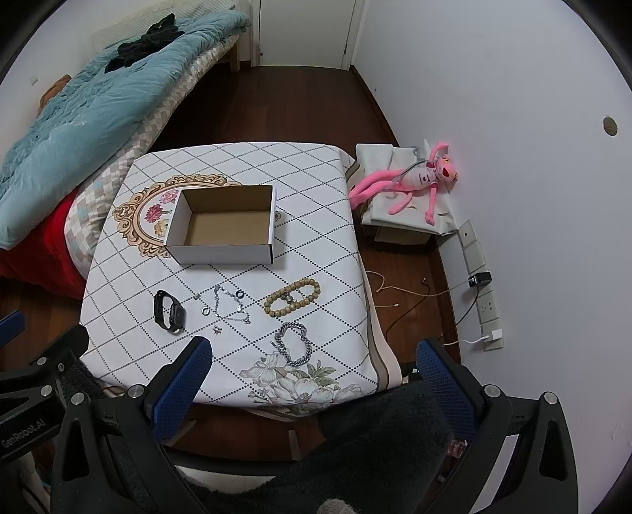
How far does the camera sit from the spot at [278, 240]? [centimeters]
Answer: 44.0
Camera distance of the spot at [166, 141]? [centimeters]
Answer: 112.2
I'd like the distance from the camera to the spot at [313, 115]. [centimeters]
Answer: 132.6
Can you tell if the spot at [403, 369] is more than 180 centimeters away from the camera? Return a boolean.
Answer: False
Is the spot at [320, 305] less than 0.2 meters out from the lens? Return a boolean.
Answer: False
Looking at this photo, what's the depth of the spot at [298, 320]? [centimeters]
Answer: 38.8
